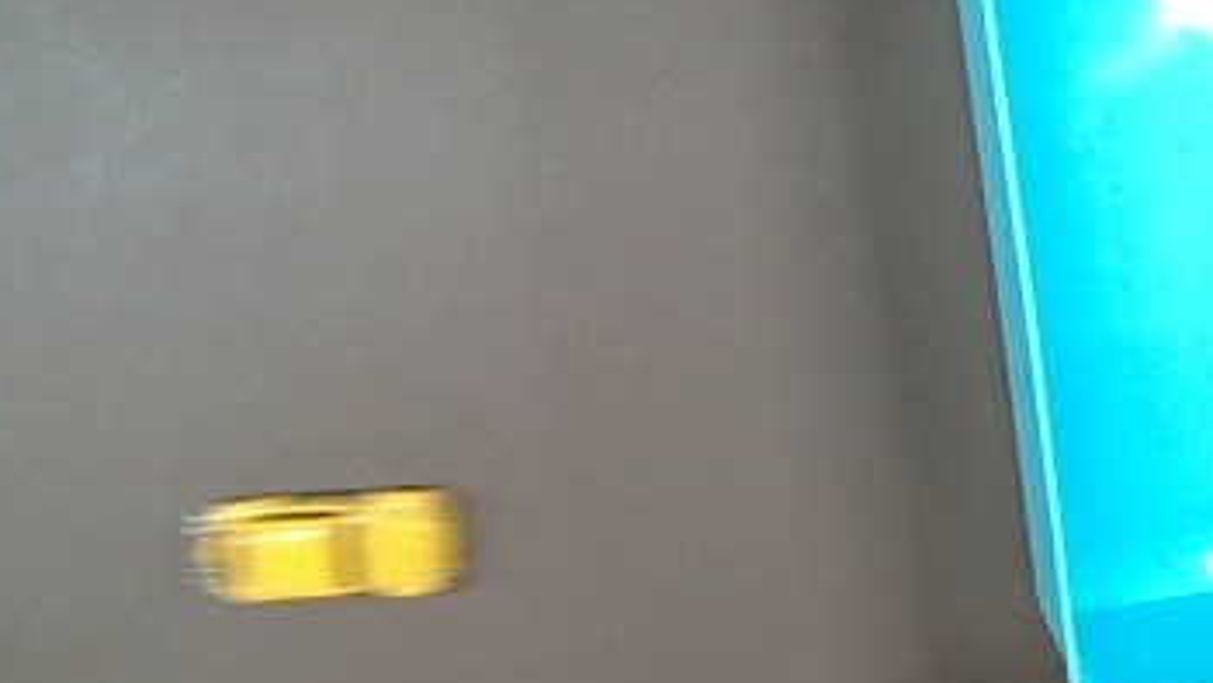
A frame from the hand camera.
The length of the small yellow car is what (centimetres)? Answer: I'd guess 12.4 cm.
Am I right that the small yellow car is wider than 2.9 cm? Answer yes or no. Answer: yes
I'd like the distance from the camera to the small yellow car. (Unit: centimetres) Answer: About 59.3 cm from the camera.
